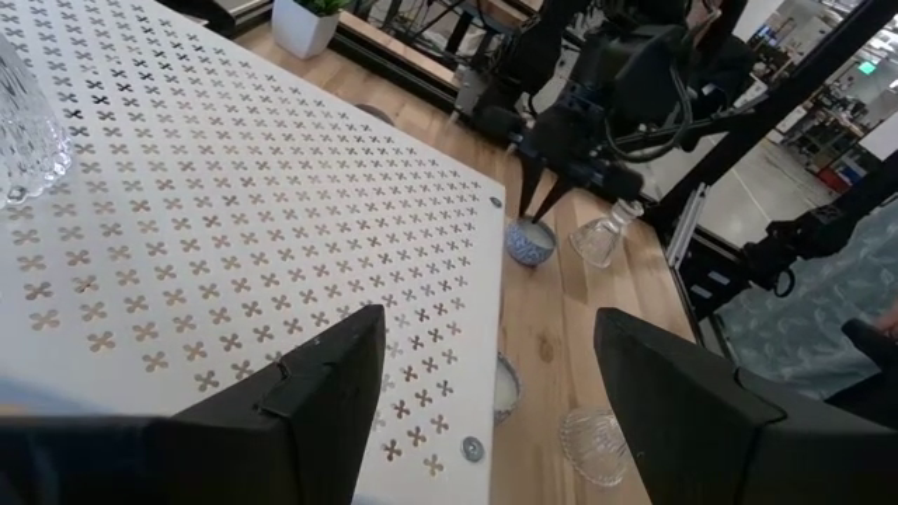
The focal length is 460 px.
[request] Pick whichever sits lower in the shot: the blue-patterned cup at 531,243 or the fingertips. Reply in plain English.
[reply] The fingertips are lower in the shot.
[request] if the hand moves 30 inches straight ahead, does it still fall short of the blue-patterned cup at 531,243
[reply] no
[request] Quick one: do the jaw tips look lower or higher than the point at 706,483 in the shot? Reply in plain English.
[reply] The jaw tips are higher in the shot.
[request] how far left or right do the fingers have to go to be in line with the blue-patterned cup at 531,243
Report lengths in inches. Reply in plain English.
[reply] Approximately 3.2 inches to the right.
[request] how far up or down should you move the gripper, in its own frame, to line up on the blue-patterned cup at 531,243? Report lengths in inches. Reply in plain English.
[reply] Move 4.4 inches down.
